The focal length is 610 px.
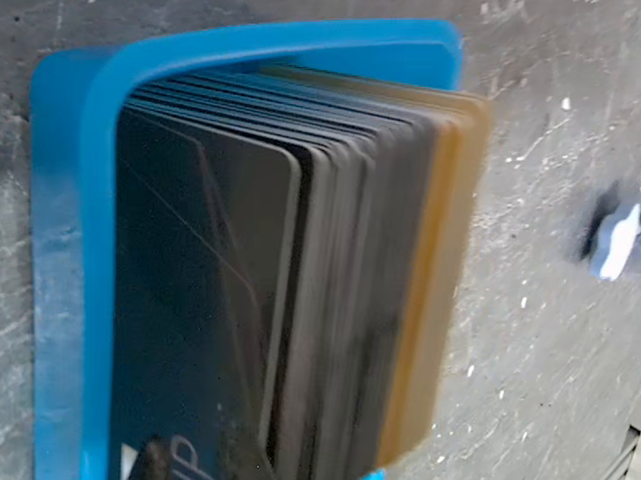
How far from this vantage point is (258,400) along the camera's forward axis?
115 millimetres

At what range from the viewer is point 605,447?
2.194 ft

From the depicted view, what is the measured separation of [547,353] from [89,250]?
1.271ft

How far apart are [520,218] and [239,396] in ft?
0.77

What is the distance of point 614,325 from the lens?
53.7 cm

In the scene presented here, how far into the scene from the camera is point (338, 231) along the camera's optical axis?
0.12 meters

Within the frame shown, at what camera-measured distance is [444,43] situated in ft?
0.43

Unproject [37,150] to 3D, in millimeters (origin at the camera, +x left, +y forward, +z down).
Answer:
(55, 109, -16)

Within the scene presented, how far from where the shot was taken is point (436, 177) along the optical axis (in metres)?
0.13

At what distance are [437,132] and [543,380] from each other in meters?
0.35

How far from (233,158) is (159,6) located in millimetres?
44

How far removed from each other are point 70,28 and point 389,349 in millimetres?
94

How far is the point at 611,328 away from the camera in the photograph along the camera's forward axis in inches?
21.00

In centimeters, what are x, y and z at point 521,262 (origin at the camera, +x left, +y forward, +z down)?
(-9.8, 34.2, 0.7)

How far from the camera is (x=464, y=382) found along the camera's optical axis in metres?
0.34

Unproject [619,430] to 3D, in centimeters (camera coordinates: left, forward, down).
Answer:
(-27.7, 69.9, 16.2)

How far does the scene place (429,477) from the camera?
35.1 cm
